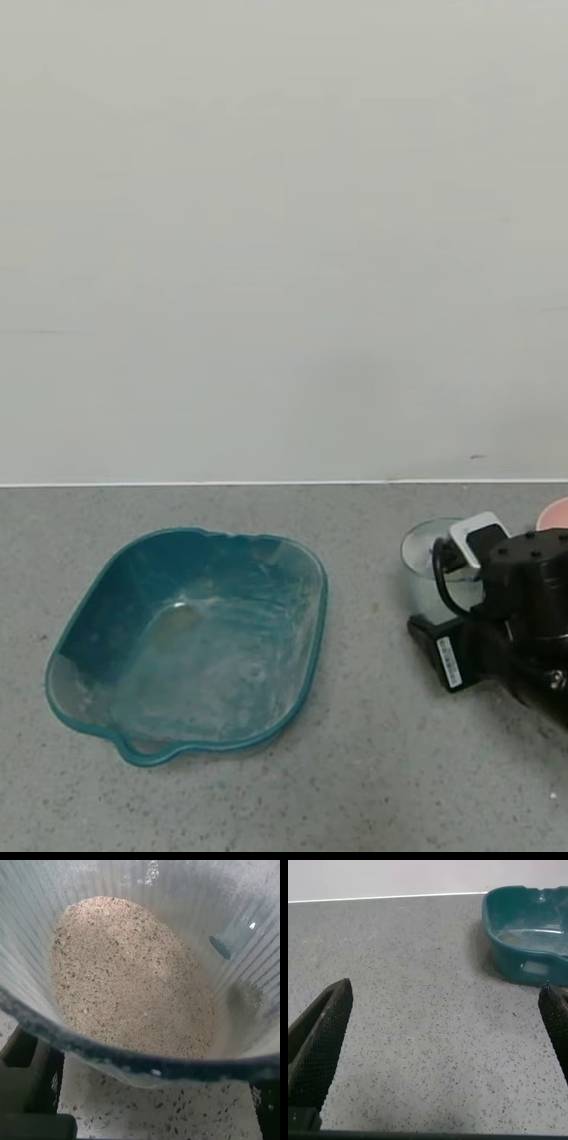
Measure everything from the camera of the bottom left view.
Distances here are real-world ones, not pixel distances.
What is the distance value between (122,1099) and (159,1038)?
0.039m

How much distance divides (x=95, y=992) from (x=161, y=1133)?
0.274 ft

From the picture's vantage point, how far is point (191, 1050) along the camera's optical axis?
0.478ft

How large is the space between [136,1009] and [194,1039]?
36 millimetres

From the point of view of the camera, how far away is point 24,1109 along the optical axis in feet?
0.217

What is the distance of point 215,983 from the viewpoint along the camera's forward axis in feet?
0.512

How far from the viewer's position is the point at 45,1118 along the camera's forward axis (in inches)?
2.47

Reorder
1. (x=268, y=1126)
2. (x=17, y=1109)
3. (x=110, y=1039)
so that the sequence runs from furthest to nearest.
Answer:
1. (x=110, y=1039)
2. (x=268, y=1126)
3. (x=17, y=1109)

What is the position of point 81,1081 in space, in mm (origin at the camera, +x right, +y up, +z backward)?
(-32, -44, -145)

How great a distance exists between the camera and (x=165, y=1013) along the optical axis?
0.493ft

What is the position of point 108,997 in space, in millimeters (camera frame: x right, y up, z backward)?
(-17, 2, -145)

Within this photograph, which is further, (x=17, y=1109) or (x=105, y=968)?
(x=105, y=968)

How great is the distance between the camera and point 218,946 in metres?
0.156

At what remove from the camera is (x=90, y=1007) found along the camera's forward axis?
5.58 inches

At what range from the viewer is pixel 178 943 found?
162 mm

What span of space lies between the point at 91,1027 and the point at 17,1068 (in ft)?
0.212

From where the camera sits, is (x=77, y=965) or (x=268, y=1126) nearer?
(x=268, y=1126)

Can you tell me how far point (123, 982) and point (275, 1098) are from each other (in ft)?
0.302

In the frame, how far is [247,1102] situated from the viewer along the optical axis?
0.503 ft

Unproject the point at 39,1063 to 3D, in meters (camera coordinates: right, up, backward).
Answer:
(-0.030, -0.019, -0.079)

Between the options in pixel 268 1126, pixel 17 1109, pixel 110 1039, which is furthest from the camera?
pixel 110 1039

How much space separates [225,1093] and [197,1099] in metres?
0.017
